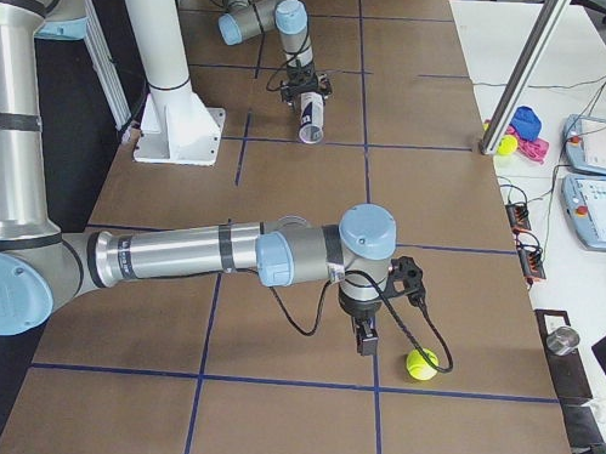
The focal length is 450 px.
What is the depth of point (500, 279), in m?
1.168
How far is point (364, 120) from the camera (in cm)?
153.3
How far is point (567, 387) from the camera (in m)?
1.042
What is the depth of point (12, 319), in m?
0.576
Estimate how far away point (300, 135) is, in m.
1.475
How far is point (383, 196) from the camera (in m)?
1.339
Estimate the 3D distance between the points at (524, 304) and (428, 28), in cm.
130.5
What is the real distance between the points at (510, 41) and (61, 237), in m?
2.111
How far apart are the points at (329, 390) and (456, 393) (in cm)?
28.2
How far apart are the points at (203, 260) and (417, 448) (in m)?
0.604
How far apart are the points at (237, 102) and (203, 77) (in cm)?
21.4
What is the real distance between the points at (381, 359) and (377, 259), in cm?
51.2
